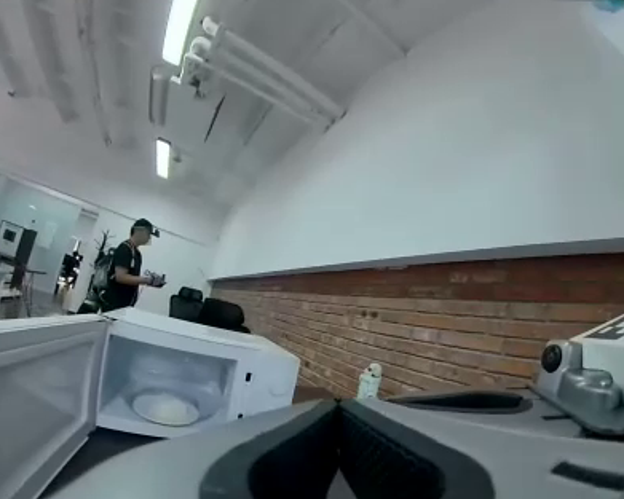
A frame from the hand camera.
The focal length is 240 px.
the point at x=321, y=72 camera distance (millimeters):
1958
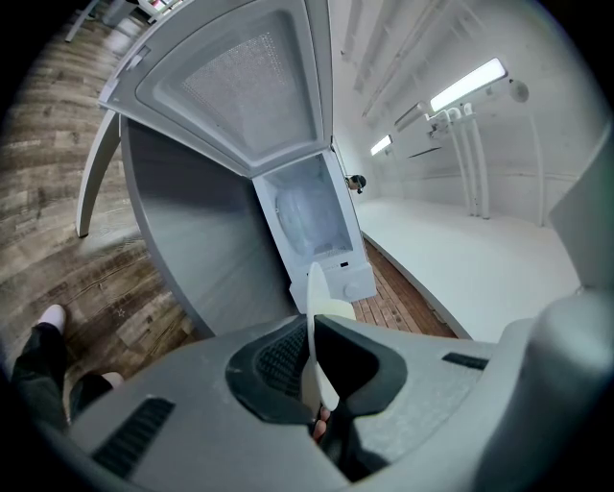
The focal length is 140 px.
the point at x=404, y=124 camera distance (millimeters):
1836
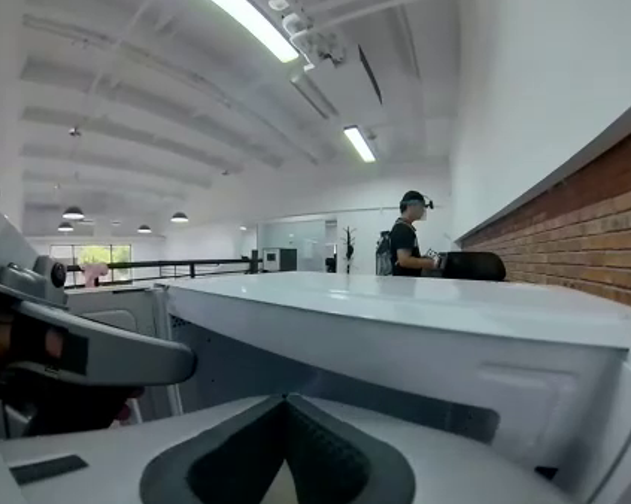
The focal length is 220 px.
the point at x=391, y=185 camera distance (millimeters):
4450
